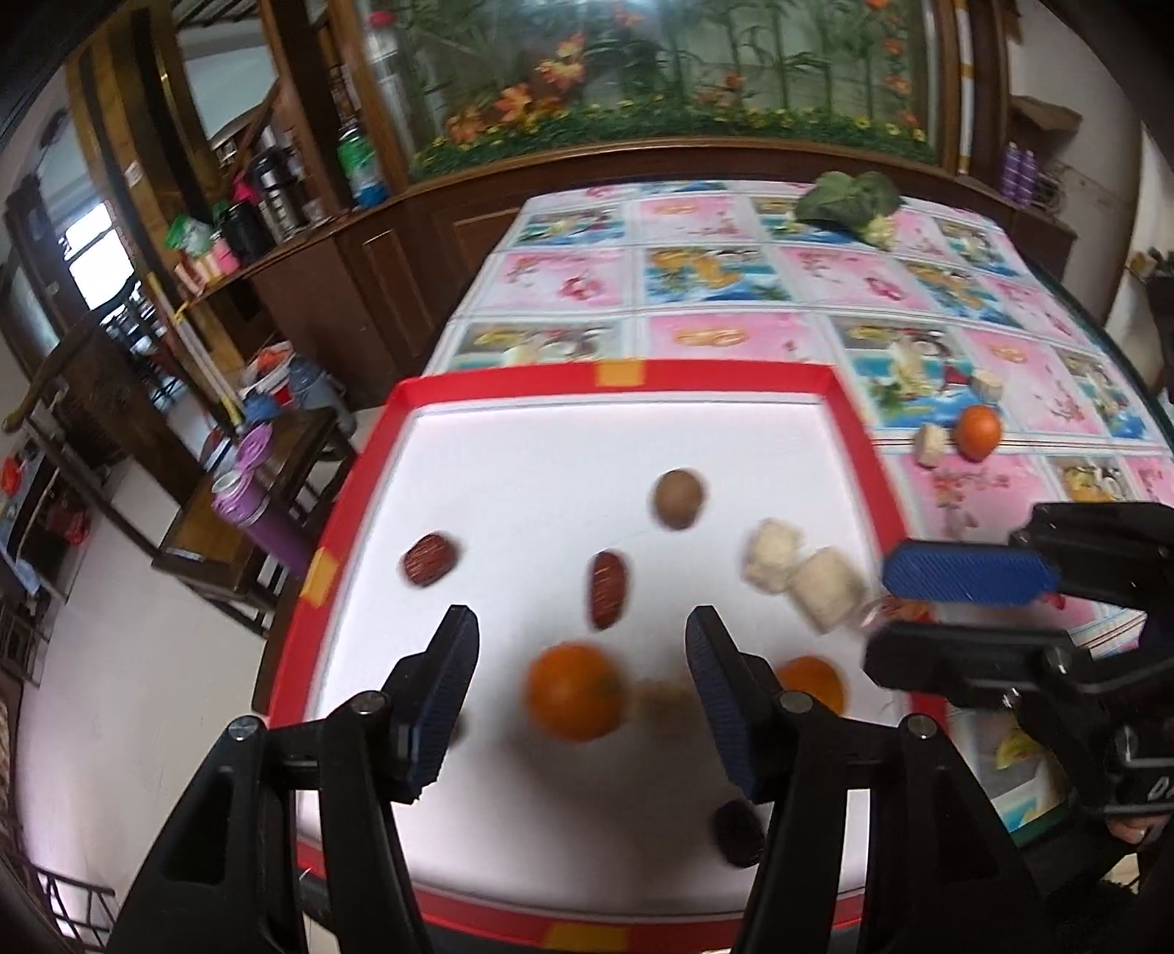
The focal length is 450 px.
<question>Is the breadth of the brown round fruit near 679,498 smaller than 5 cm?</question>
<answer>Yes.</answer>
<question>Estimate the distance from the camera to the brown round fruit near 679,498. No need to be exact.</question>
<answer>Approximately 19 cm.</answer>
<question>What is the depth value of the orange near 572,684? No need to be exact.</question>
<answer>Approximately 14 cm.</answer>
